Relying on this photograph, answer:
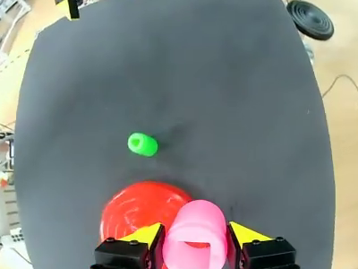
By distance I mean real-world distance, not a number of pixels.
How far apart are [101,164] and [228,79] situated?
0.813 ft

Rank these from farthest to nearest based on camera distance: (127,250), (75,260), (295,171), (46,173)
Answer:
(46,173), (75,260), (295,171), (127,250)

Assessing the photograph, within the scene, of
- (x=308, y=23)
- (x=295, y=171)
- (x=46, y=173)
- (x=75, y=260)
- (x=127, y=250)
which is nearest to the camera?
(x=127, y=250)

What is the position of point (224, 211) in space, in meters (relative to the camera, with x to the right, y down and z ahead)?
(0.065, 0.109, 0.249)

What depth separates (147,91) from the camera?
306 millimetres

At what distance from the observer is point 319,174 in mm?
232

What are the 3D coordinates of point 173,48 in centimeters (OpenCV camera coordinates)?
(-1.2, -15.4, 31.5)

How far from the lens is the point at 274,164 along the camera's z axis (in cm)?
25.0

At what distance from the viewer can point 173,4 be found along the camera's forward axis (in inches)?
13.52

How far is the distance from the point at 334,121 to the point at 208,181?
44.92 inches

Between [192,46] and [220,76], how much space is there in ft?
0.265

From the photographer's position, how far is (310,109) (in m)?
0.255

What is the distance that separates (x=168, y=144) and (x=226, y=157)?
8.9cm

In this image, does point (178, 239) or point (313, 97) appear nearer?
point (178, 239)

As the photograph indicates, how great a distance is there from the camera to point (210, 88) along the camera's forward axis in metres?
0.289

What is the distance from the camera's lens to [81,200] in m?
0.290

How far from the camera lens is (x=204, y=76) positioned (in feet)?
0.967

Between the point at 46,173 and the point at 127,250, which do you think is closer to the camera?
the point at 127,250

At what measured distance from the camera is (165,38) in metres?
0.324

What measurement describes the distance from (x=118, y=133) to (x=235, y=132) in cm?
18.4

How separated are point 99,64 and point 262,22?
12.96 inches

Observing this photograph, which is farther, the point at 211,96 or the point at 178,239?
the point at 211,96

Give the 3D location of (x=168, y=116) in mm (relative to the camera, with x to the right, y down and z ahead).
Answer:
(-16, -28, 291)
